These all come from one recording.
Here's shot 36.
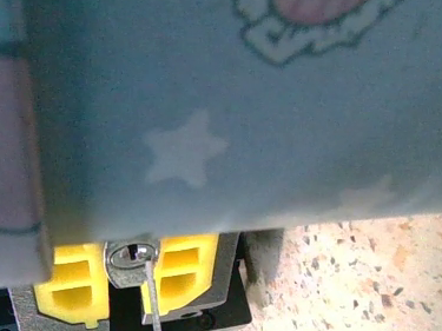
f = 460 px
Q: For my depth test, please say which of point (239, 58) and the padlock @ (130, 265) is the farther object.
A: The padlock @ (130, 265)
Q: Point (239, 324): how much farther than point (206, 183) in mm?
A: 116 millimetres
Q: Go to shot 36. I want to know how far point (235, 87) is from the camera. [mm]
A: 36 millimetres
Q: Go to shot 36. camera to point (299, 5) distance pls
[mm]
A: 34 millimetres
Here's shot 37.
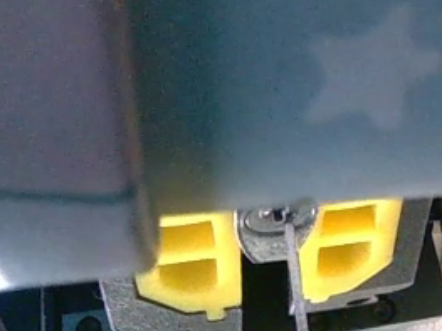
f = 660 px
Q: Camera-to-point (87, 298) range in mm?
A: 168 millimetres
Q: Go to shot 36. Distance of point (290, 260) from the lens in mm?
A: 142 millimetres
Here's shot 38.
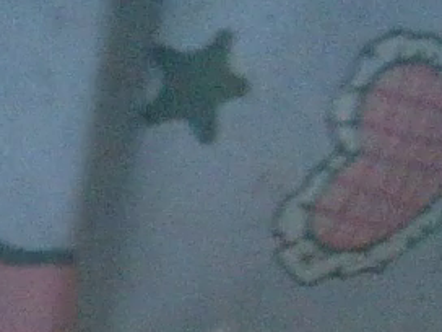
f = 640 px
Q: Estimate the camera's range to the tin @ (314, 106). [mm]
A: 45 millimetres
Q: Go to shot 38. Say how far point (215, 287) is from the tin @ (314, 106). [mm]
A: 14 millimetres
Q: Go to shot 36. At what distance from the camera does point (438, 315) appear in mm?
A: 86 millimetres
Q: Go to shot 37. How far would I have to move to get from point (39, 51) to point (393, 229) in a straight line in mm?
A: 102 millimetres
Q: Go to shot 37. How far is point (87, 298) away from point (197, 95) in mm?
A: 143 millimetres
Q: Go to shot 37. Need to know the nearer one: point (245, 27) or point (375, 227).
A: Point (245, 27)
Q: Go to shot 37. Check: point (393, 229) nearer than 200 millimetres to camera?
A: Yes
